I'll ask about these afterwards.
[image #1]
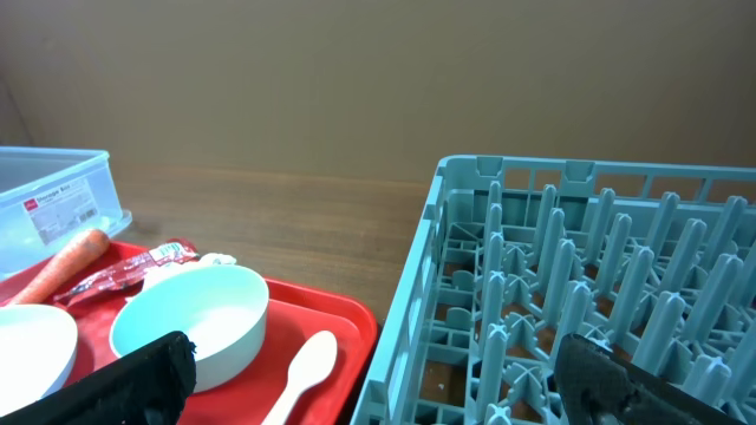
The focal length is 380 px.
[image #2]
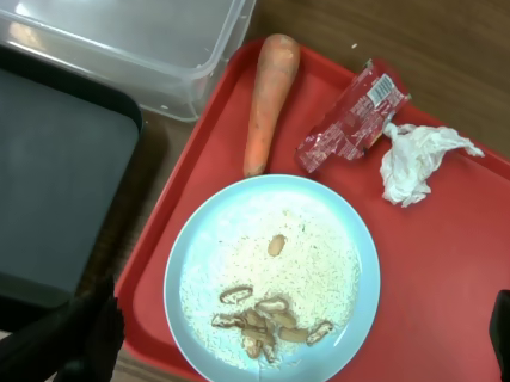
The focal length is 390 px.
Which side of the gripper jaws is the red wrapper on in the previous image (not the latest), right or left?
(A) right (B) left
B
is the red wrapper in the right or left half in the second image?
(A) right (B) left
A
